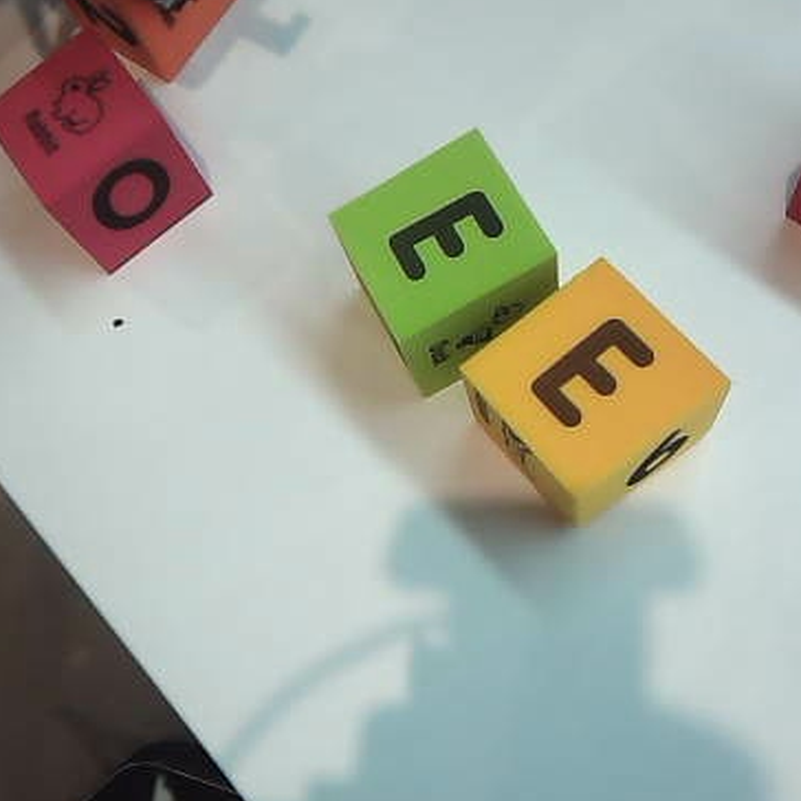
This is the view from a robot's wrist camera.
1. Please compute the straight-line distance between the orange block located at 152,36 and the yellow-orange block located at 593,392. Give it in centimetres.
~21.7 centimetres
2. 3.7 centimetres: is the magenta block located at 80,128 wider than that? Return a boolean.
true
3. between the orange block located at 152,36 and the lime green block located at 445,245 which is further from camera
the orange block
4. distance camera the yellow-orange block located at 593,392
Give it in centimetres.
~26.9 centimetres
